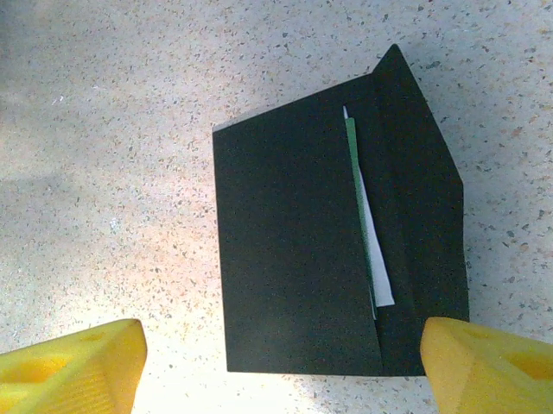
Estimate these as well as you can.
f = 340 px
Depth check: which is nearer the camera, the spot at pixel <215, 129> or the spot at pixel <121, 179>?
the spot at pixel <215, 129>
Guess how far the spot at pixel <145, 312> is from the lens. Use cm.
27 cm
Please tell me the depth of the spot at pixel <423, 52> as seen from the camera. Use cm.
20 cm
